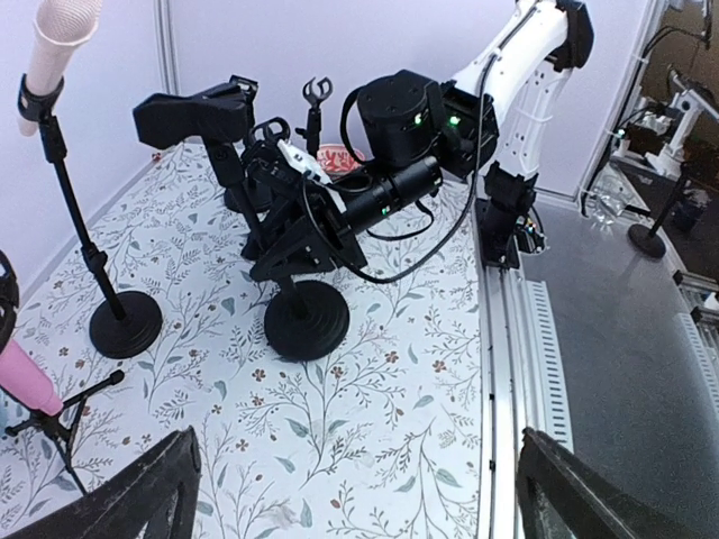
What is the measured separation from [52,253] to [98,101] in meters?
0.31

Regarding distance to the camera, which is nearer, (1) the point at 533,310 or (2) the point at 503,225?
(1) the point at 533,310

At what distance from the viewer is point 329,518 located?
1.077 ft

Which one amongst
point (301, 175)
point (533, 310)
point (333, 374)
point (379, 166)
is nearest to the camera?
point (301, 175)

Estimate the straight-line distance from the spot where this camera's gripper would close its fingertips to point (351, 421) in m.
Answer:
0.34

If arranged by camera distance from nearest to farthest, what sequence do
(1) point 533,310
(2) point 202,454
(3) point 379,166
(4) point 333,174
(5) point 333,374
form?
(3) point 379,166, (2) point 202,454, (5) point 333,374, (1) point 533,310, (4) point 333,174

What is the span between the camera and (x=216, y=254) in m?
0.59

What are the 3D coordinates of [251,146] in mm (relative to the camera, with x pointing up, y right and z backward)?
(89, -80, -274)

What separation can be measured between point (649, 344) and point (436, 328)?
39.9 centimetres

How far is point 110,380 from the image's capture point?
39.6 centimetres

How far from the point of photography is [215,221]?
64.5 cm

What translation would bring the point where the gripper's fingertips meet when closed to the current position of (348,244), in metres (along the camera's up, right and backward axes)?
(0.069, -0.006, -0.231)

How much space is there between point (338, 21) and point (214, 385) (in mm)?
691

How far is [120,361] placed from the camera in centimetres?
42.8

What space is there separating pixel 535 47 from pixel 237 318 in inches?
19.80

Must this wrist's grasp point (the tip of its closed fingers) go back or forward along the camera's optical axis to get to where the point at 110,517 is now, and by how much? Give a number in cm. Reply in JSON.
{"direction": "back", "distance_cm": 4.2}

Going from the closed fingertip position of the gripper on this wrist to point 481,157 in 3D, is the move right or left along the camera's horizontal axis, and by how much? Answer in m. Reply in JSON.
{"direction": "right", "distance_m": 0.121}

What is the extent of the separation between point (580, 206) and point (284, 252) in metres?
0.76

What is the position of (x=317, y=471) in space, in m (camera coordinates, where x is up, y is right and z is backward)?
(-0.219, -0.041, -0.366)

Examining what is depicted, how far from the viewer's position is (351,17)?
0.66m

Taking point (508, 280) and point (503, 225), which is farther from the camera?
point (503, 225)

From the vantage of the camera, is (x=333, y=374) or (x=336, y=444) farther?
(x=333, y=374)

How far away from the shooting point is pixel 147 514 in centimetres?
6.4

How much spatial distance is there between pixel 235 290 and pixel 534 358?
1.441ft

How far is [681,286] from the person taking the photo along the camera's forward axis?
0.64 metres

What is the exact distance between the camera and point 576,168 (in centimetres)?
77.5

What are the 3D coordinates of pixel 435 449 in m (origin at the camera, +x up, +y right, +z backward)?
(-0.209, 0.089, -0.392)
